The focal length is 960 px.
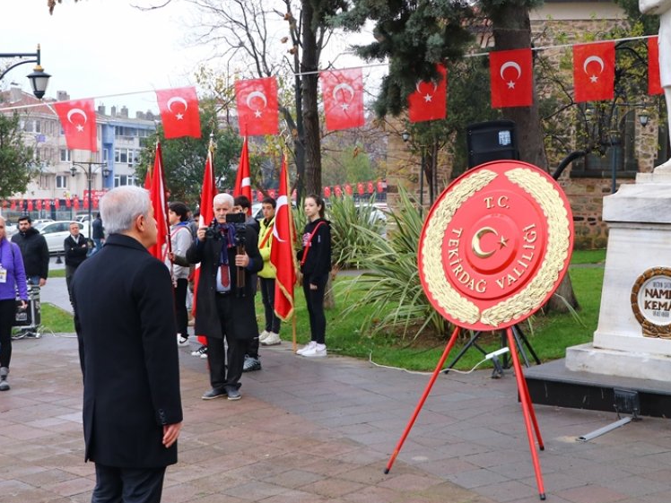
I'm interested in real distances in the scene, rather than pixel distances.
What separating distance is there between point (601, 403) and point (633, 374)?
1.36 feet

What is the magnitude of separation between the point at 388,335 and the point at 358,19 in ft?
12.5

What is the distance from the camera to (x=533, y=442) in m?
5.19

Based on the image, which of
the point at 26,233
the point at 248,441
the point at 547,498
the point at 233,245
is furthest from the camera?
the point at 26,233

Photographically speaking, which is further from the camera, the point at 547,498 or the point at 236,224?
the point at 236,224

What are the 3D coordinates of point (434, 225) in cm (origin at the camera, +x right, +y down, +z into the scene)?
(60, -16, 592)

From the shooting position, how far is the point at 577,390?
747 centimetres

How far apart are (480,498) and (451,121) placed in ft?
63.2

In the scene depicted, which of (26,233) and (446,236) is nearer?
(446,236)

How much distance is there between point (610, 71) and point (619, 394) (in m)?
7.31

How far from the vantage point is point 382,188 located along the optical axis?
148ft

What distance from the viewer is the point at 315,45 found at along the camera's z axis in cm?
1512

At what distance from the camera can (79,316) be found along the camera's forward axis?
4.00m

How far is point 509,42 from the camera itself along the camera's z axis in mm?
12329

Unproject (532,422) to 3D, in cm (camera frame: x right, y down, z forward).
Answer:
(115, 100, 566)

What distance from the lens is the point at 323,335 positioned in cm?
1093

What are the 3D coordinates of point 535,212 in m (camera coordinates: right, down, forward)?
(1.12, -0.22, 5.43)

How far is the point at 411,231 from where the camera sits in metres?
11.8

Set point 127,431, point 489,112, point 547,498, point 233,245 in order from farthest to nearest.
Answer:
point 489,112 → point 233,245 → point 547,498 → point 127,431

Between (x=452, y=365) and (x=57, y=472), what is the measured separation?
13.9ft

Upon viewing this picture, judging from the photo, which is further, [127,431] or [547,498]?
[547,498]

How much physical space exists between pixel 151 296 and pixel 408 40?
8514 millimetres

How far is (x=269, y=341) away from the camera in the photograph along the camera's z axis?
12.0 metres
